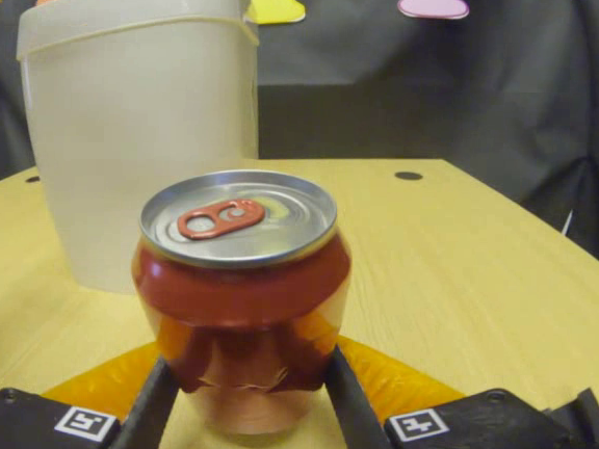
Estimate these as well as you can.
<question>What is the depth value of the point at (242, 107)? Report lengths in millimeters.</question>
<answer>Measured from the camera, the point at (242, 107) is 242 millimeters away.</answer>
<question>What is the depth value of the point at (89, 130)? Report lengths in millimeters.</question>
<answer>Measured from the camera, the point at (89, 130) is 201 millimeters away.</answer>
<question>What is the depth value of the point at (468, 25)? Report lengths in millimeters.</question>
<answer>Measured from the camera, the point at (468, 25) is 531 millimeters away.</answer>
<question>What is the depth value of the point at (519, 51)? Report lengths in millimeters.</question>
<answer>Measured from the camera, the point at (519, 51) is 534 millimeters away.</answer>
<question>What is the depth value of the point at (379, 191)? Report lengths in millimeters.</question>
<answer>Measured from the camera, the point at (379, 191) is 534 millimeters away.</answer>
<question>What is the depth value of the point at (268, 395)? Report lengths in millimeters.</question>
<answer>Measured from the camera, the point at (268, 395) is 101 millimeters away.</answer>
